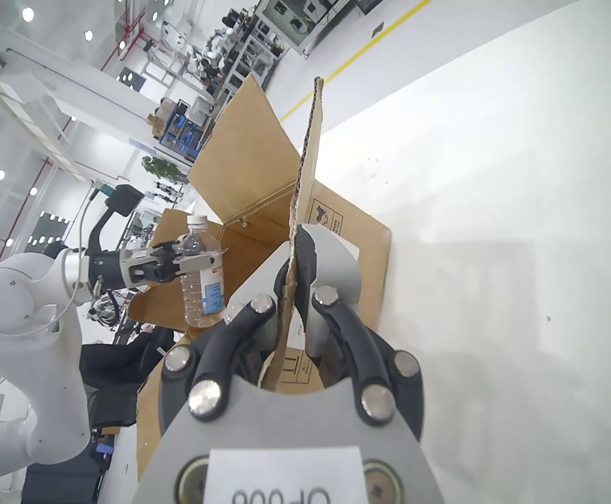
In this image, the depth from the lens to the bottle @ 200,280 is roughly 35 cm.
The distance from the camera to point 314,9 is 256 cm.
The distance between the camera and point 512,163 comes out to 23 cm.
